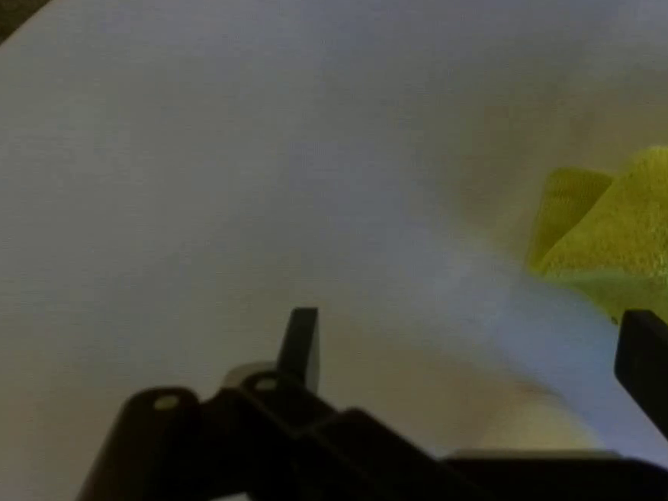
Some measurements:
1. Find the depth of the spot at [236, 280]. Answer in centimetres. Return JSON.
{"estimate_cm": 39.8}
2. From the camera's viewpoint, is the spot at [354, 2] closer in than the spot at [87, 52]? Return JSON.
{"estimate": true}
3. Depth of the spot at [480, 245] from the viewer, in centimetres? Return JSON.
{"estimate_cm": 33.9}
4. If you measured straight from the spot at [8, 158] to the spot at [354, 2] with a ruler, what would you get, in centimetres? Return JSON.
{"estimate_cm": 30.4}
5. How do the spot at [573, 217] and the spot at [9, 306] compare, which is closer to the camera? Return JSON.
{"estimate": "spot at [573, 217]"}
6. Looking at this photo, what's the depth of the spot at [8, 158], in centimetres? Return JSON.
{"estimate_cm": 46.0}
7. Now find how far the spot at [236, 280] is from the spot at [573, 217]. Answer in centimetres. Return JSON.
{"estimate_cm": 22.5}
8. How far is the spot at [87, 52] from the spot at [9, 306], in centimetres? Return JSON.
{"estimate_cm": 21.5}
